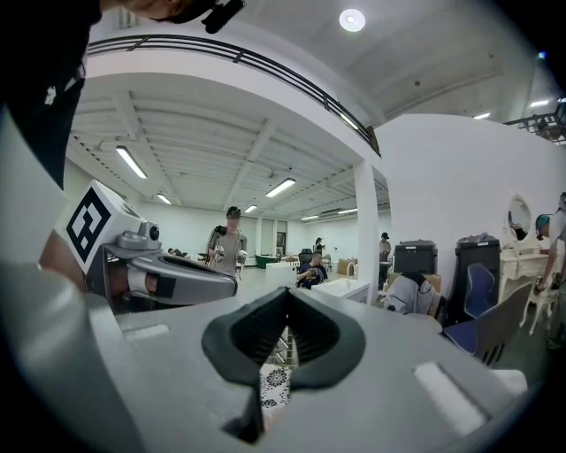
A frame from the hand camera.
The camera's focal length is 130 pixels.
From where this photo was taken, how far away is the surface at (358,116)?
Answer: 3.91 m
Compute the depth of the surface at (384,119) in camera coordinates.
Answer: 3.51 m
What's the distance to the surface at (383,226) from the camera position?
Answer: 4.18 m
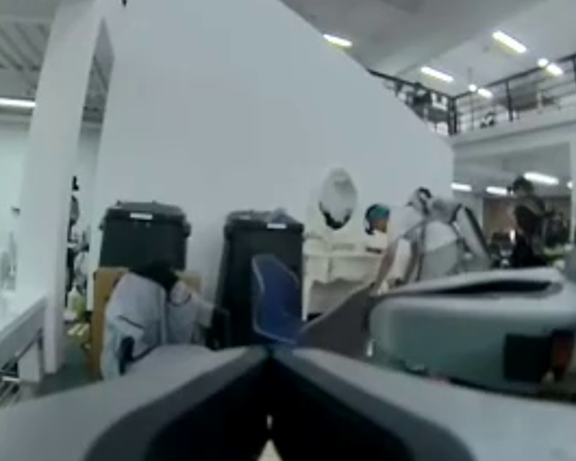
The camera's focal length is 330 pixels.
From where this photo was taken, how far away is the surface at (238,205)?
Answer: 2.80 m
Compute the depth of the surface at (101,103) in camera coordinates.
Answer: 3.89 m
What's the distance to the surface at (33,314) from the camera position?
Answer: 1.39 m
